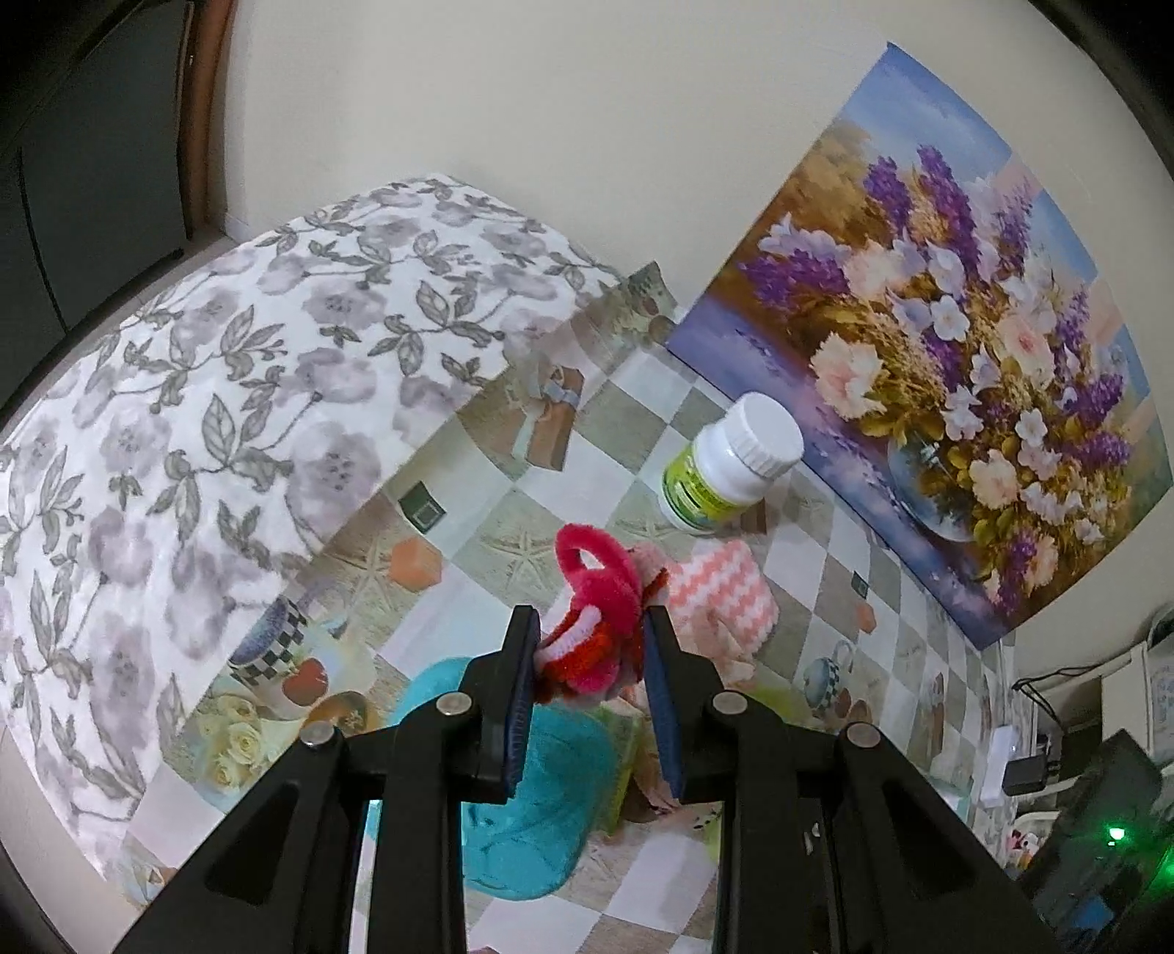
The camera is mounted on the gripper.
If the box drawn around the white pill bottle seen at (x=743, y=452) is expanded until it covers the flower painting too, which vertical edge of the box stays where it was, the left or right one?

Left.

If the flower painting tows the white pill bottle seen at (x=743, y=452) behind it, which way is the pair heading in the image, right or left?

Right.

